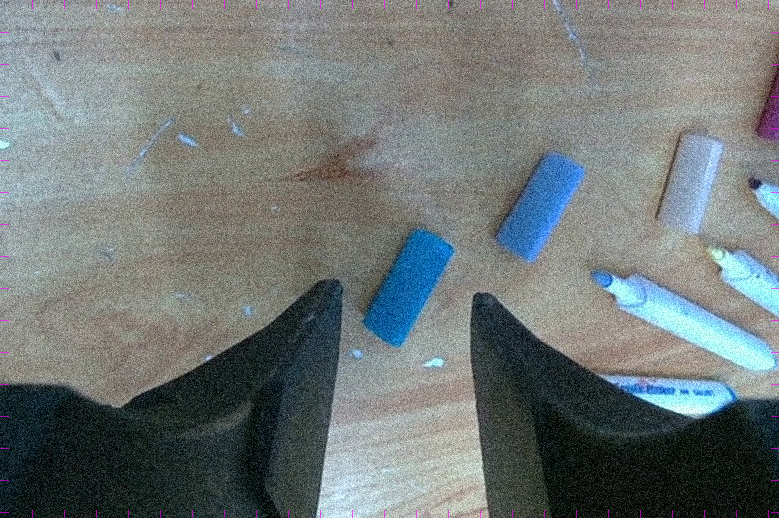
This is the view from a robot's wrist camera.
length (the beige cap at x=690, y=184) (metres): 0.030
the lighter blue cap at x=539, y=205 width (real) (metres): 0.013
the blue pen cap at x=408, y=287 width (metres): 0.013
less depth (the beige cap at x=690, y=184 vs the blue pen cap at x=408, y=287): blue pen cap
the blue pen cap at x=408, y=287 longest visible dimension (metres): 0.032
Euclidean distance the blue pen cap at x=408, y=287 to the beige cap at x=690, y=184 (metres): 0.097
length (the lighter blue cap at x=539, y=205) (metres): 0.030
